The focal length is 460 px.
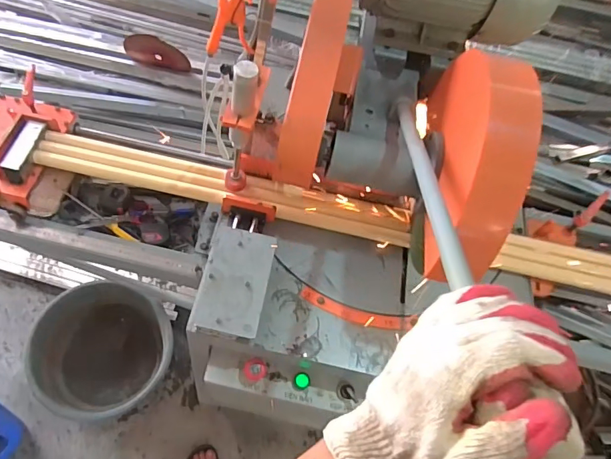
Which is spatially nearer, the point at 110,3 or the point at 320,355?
the point at 320,355

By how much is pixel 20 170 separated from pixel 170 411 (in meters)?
0.859

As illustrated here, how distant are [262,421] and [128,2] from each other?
76.64 inches

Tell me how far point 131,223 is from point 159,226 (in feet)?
0.194

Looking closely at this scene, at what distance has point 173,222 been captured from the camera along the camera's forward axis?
1.017m

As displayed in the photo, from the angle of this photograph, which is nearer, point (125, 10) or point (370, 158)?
point (370, 158)

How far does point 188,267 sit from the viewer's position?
912 millimetres

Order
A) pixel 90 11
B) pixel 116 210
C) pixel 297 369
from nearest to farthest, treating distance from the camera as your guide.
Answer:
pixel 297 369
pixel 116 210
pixel 90 11

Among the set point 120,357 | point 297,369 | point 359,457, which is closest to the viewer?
point 359,457

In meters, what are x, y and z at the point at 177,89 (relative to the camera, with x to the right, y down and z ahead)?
(-0.515, -0.565, 1.822)

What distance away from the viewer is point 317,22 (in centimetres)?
76.9

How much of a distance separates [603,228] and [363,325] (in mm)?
627

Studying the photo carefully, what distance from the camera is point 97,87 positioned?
1.880 metres

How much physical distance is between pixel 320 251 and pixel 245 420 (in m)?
0.753

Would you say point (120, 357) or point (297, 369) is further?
point (120, 357)

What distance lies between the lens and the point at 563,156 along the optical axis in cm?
191.7

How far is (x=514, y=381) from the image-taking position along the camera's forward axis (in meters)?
0.274

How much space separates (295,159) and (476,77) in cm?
28.6

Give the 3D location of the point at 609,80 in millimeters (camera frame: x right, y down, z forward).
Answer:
(1369, -674, 2261)

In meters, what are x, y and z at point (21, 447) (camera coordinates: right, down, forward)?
(-0.805, 0.620, 1.221)

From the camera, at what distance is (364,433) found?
1.045 feet

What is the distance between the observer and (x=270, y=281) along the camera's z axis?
0.857 m

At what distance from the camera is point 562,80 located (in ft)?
7.582
